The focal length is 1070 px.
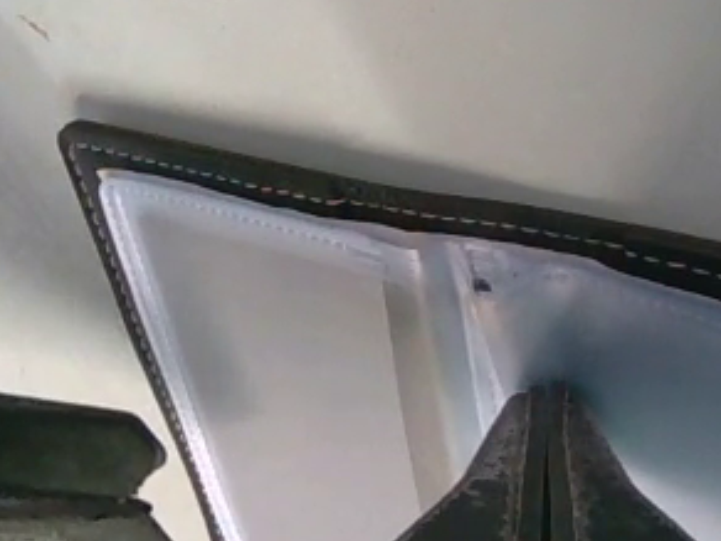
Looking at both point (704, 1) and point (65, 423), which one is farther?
point (65, 423)

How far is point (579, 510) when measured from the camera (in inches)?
3.84

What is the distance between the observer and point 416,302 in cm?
15.1

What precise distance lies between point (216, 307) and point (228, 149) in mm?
29

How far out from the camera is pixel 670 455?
13.6 cm

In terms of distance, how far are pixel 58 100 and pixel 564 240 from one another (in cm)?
9.7

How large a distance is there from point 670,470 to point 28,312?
0.483ft

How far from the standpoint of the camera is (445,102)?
0.13m

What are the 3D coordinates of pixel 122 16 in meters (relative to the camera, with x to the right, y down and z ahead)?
(-0.034, -0.037, 0.165)

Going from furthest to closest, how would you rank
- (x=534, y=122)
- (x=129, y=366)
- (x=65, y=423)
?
1. (x=129, y=366)
2. (x=65, y=423)
3. (x=534, y=122)

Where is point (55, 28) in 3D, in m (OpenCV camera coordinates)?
(-0.046, -0.037, 0.177)

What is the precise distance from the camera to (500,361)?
0.15 metres

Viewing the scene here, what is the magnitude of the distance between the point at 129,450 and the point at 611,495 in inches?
4.61

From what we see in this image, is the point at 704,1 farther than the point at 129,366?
No

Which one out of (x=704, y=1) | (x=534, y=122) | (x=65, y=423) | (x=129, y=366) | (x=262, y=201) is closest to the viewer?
(x=704, y=1)

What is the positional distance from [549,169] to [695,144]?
2.0 cm

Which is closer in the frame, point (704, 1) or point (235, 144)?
point (704, 1)

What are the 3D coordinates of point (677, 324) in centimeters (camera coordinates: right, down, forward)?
(3.8, 0.7, 12.4)

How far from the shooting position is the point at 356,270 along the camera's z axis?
0.510 feet

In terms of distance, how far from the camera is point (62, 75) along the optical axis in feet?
0.60

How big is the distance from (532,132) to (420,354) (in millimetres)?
42

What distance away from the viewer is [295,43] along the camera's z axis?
0.478ft

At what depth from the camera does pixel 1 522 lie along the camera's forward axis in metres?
0.17
